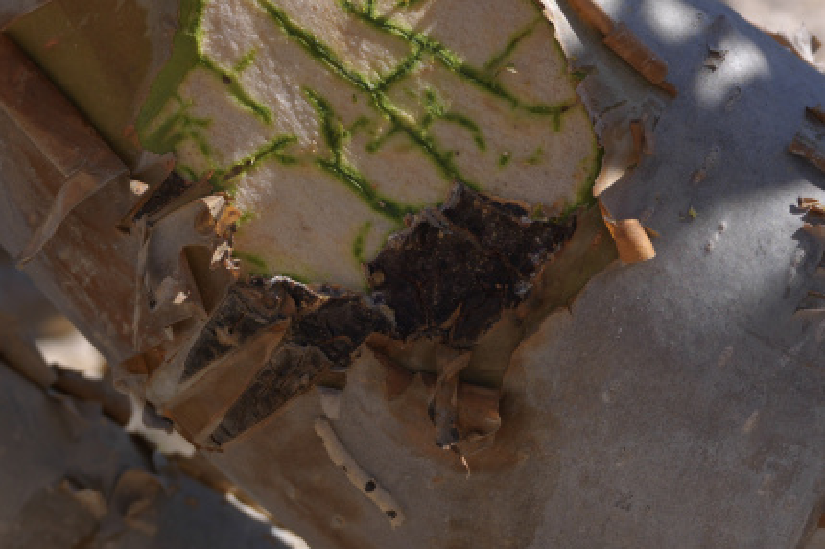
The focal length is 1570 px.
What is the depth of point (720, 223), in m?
0.33
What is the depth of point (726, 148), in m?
0.33
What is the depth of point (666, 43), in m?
0.33
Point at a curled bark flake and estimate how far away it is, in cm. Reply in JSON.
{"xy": [48, 133], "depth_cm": 32.3}
